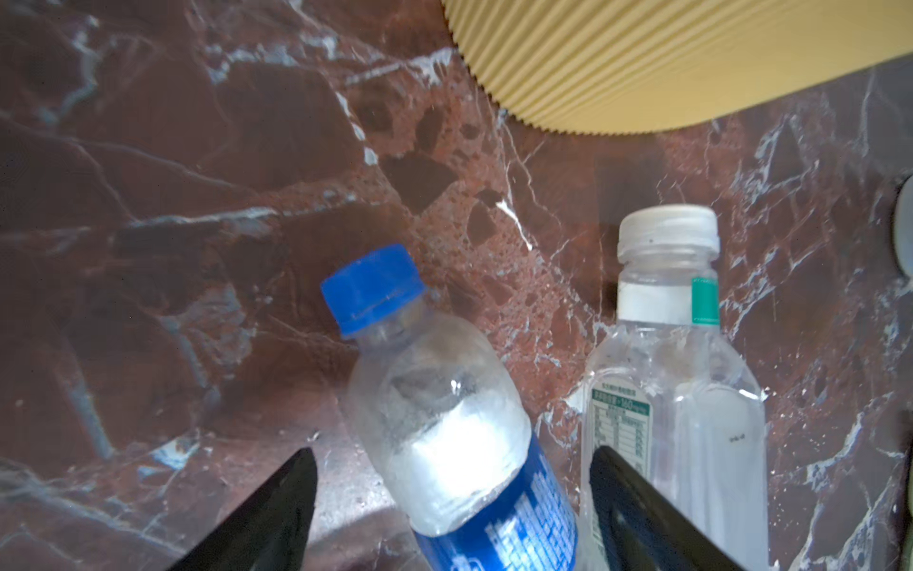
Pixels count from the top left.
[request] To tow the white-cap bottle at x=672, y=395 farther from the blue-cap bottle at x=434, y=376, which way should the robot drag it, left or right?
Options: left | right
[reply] right
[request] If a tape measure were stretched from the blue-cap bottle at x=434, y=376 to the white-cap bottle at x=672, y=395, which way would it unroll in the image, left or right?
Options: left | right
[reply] right
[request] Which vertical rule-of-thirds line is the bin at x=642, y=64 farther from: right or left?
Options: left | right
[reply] left
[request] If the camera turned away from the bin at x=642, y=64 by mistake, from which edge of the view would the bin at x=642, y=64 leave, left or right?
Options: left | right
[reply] right
